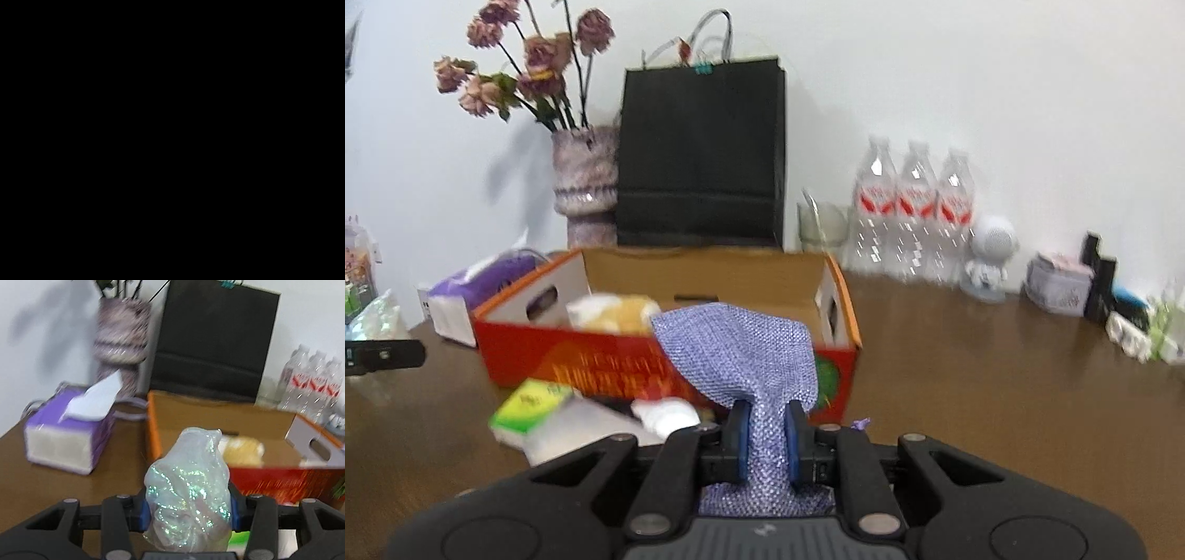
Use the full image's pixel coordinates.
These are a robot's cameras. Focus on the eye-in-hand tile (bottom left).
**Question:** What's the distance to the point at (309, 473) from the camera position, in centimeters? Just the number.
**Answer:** 26.9

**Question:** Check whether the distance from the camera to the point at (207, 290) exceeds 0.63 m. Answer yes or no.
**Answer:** no

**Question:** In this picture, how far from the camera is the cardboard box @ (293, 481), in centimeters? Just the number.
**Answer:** 27.1

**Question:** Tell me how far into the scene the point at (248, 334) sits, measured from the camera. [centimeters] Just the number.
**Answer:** 50.5

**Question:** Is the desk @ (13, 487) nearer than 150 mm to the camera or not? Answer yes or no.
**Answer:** no

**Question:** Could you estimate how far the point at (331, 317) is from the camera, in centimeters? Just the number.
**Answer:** 57.1

